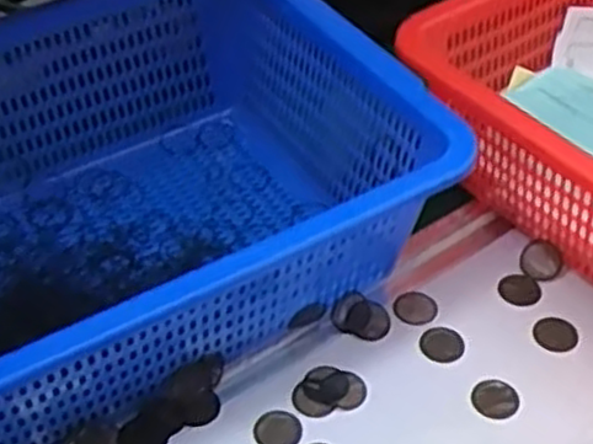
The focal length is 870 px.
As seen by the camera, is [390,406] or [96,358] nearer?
[96,358]

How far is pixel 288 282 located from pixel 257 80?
236 mm

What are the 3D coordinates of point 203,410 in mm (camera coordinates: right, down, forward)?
(-55, 111, 506)

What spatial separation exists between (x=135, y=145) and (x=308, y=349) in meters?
0.227

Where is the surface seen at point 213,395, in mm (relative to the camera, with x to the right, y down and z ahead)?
(-49, 103, 512)

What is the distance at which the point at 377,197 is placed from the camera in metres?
0.470

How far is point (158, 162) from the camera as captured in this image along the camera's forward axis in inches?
26.54

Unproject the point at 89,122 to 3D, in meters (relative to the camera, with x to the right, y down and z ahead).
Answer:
(-0.153, -0.073, 0.659)

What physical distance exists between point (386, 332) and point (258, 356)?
0.083 meters

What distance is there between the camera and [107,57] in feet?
2.133

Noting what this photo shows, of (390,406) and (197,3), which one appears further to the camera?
(197,3)

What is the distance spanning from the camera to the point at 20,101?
0.622m

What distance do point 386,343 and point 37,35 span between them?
319mm

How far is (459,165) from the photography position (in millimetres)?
493

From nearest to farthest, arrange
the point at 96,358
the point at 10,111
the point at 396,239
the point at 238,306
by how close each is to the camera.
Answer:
the point at 96,358
the point at 238,306
the point at 396,239
the point at 10,111

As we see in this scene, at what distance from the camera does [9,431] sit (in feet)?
1.471

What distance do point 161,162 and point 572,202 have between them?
0.986 ft

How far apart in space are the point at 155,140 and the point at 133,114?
0.083 feet

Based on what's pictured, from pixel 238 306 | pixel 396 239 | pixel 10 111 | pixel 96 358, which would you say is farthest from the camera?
pixel 10 111

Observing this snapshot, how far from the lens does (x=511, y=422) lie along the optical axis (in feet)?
1.657

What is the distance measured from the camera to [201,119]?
2.270 ft

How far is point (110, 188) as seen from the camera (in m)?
0.652
